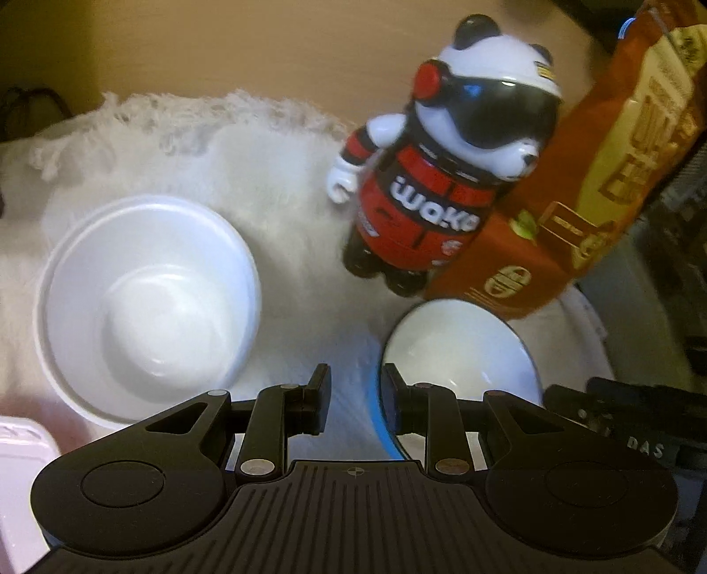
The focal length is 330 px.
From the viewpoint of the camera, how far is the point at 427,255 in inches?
9.84

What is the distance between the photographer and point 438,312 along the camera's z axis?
0.24 m

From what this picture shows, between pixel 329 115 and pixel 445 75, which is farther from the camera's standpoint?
pixel 329 115

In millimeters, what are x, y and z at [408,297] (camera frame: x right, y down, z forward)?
(55, 7, 325)

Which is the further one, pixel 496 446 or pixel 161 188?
pixel 161 188

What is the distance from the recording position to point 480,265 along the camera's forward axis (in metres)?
0.27

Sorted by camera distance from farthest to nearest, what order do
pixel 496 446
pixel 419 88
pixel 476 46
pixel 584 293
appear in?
pixel 584 293
pixel 419 88
pixel 476 46
pixel 496 446

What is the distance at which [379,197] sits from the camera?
0.23 meters

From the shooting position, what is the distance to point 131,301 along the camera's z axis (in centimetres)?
22.4

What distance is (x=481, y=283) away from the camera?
288 millimetres

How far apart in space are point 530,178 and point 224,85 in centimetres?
25.2

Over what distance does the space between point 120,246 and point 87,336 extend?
7.8 cm

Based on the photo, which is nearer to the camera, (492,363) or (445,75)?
(445,75)

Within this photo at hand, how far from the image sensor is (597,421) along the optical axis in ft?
0.47

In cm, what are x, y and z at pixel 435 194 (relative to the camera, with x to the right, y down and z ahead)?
(5.4, -6.2, 20.7)

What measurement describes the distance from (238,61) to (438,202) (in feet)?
0.66

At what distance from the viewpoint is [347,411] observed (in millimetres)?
247

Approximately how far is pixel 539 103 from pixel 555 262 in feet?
0.47

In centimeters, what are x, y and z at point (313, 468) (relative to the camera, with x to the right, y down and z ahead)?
(-0.8, 3.6, 6.0)

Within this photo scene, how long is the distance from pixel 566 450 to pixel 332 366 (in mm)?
217

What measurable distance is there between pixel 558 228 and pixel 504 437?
0.660 feet

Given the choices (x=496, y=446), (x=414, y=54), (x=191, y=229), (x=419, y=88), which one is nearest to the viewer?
(x=496, y=446)

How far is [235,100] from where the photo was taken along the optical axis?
0.746ft
